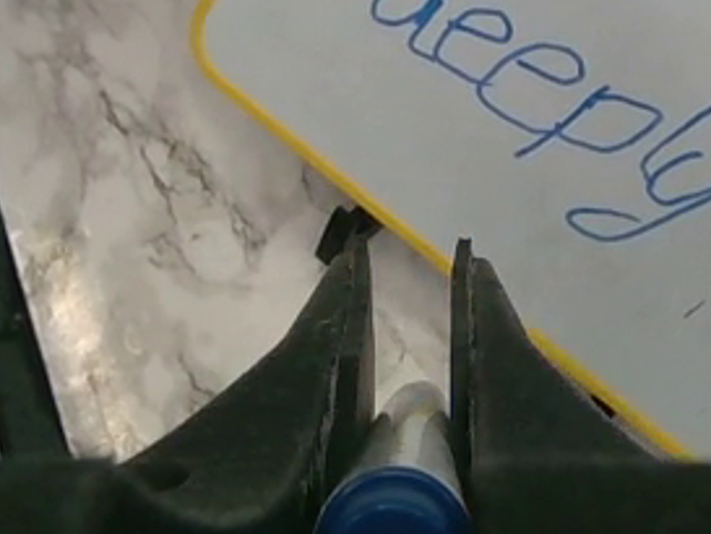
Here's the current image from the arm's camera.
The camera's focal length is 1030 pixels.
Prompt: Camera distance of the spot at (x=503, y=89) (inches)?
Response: I'd say 15.8 inches.

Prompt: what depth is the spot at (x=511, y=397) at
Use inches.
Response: The camera is 3.7 inches from the spot at (x=511, y=397).

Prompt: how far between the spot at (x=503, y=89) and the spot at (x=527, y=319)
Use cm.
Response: It's about 9.5 centimetres.

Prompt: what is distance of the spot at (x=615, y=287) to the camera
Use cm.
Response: Estimated at 40.4 centimetres.

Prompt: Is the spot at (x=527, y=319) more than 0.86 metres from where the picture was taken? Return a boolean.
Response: False

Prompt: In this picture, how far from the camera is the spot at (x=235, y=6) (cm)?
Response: The spot at (x=235, y=6) sits about 43.9 centimetres away.

